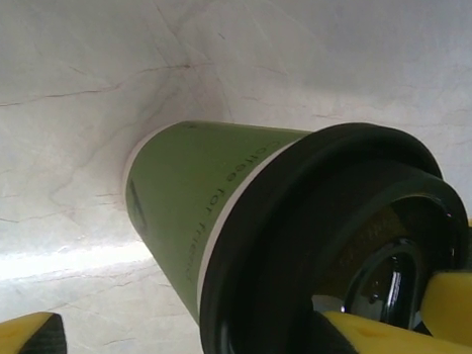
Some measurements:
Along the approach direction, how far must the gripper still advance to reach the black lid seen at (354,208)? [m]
0.007
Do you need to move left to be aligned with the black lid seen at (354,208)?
No
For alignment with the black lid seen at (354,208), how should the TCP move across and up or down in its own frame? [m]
right 0.037; up 0.029
